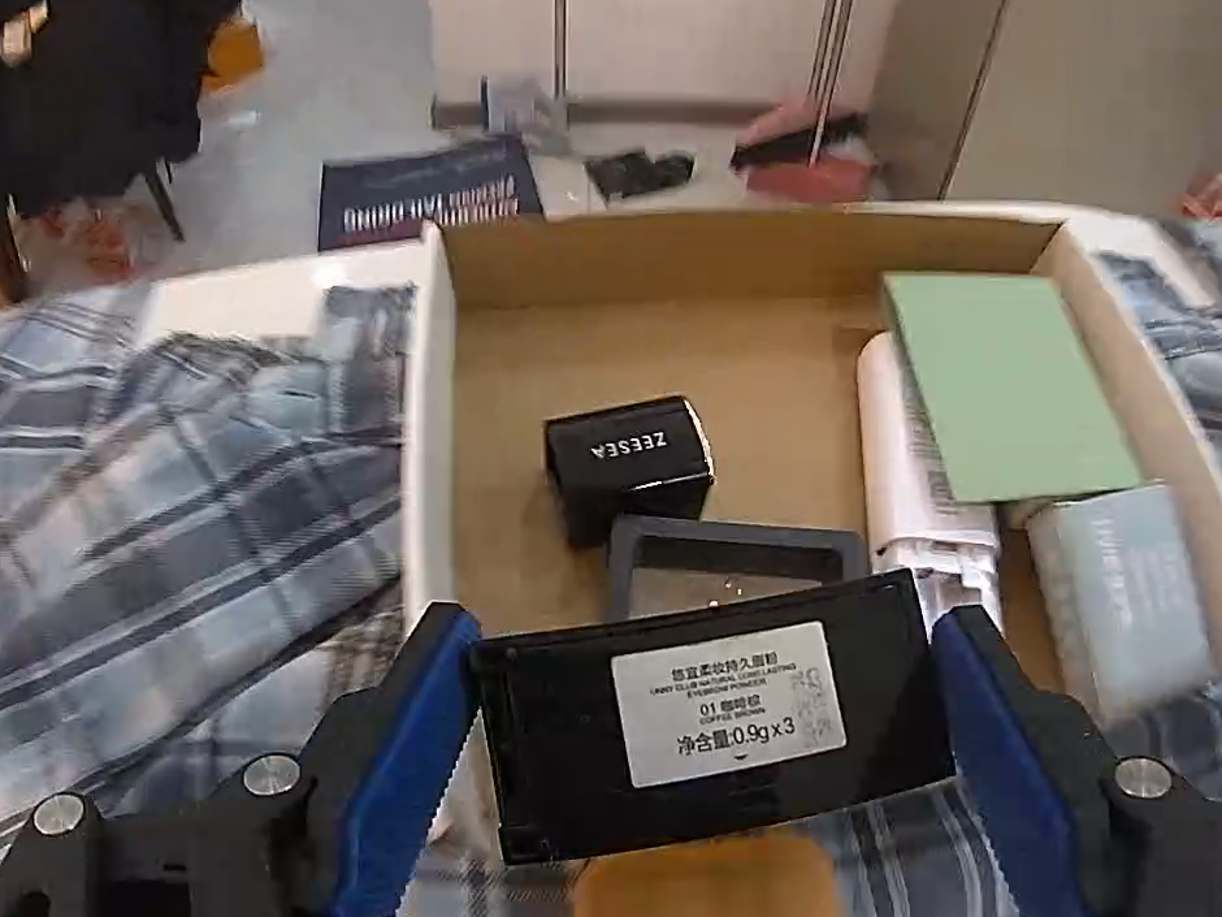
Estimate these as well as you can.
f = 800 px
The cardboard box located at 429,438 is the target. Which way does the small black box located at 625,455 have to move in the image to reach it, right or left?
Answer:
Left
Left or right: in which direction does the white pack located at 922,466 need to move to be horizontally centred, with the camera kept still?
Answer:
Left
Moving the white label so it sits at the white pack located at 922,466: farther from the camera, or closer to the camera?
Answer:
Farther
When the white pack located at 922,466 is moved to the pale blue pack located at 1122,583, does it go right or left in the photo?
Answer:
Right
